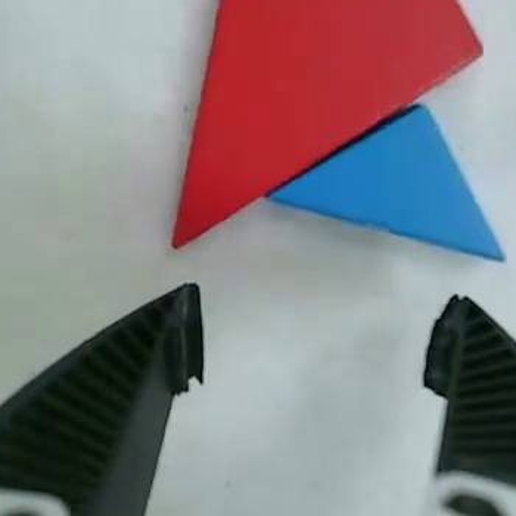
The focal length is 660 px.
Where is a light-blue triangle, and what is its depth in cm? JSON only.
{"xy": [395, 182], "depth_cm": 14.4}
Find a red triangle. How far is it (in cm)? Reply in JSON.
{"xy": [344, 24], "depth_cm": 13.8}
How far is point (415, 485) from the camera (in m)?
0.174
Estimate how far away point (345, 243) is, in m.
0.152
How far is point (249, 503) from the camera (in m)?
0.175
